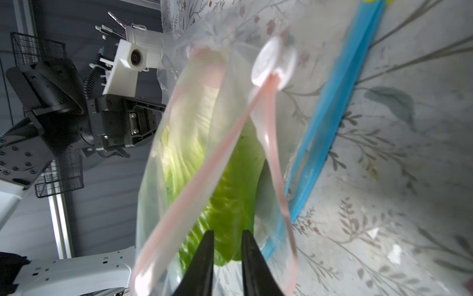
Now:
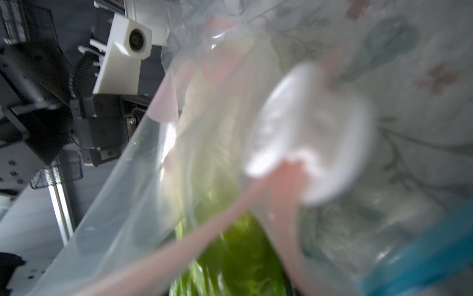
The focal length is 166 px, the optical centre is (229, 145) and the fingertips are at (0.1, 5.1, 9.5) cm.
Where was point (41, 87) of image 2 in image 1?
[59, 93]
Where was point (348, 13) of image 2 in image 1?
[267, 31]
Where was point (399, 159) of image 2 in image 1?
[297, 107]
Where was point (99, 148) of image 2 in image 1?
[107, 137]
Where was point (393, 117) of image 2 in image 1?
[292, 84]
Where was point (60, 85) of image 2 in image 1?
[76, 91]
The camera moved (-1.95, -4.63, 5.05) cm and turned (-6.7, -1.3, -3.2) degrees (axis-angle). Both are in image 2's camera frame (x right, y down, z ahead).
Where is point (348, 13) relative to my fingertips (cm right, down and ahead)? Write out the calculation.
Same point in image 1: (267, 31)
Lens distortion: small
Corrected for the turn = (267, 31) rotated by (6.7, 1.3, 3.2) degrees = (282, 2)
Parallax in x = 282 - 348 = -66 px
Pixels from centre = 282 - 229 = 53 px
Depth = (focal length * move right - pixels from centre * move ahead) / parallax = (166 * (-1.95) - 53 * 5.05) / (-66) = (-323.7 - 267.65) / (-66) = -591.35 / (-66) = 9.0 cm
Right of the camera ≈ 6.5 cm
Down from the camera ≈ -6.6 cm
From the fingertips = (right, down, depth) - fingertips = (6.5, -6.6, 9.0) - (0.1, 5.1, 9.5) = (6.4, -11.7, -0.5) cm
Between the fingers? no
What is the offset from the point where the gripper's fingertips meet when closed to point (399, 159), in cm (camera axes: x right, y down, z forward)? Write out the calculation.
Same point in image 1: (297, 107)
Lens distortion: small
Corrected for the turn = (297, 107) rotated by (6.7, 1.3, 3.2) degrees = (306, 90)
Parallax in x = 306 - 399 = -93 px
Pixels from centre = 306 - 229 = 77 px
Depth = (focal length * move right - pixels from centre * move ahead) / parallax = (166 * (-1.95) - 77 * 5.05) / (-93) = (-323.7 - 388.85) / (-93) = -712.55 / (-93) = 7.7 cm
Right of the camera = (x - centre x) * depth / focal length = (399 - 229) * 7.7 / 166 = 7.9 cm
Down from the camera = (y - centre y) * depth / focal length = (159 - 145) * 7.7 / 166 = 0.6 cm
From the fingertips = (right, down, depth) - fingertips = (7.9, 0.6, 7.7) - (0.1, 5.1, 9.5) = (7.8, -4.5, -1.8) cm
Between the fingers? no
